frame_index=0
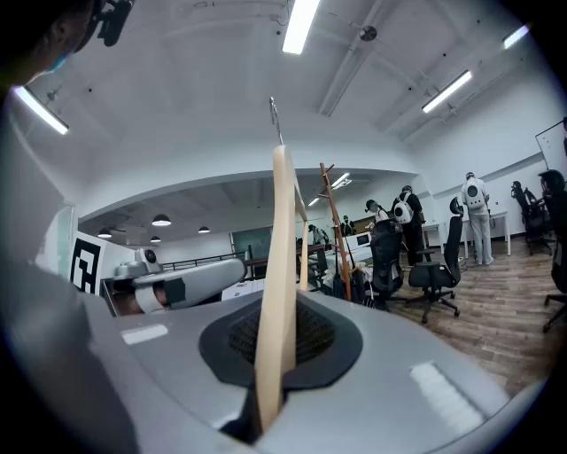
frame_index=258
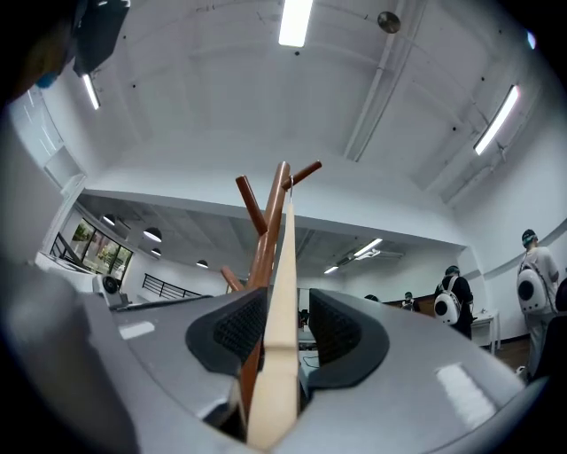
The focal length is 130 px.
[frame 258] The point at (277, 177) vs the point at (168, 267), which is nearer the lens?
the point at (277, 177)
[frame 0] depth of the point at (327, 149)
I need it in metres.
2.04 metres
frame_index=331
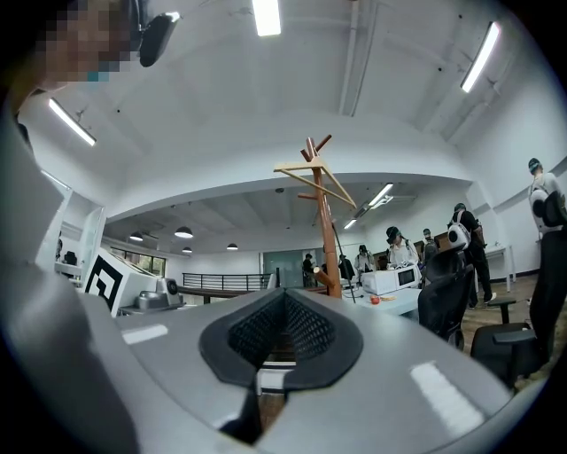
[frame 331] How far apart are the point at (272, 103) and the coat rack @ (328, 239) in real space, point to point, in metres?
2.39 metres
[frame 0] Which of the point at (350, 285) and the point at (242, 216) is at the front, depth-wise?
the point at (350, 285)
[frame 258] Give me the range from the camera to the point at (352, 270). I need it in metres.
5.89 metres
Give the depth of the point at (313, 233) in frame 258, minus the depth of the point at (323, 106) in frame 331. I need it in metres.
2.25 metres
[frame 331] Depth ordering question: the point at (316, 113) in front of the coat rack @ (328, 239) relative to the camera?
no
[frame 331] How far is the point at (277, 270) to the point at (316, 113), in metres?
6.58 metres
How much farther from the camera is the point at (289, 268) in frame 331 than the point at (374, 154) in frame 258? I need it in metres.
4.94 metres
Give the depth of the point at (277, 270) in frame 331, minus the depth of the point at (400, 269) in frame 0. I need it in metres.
5.47 metres
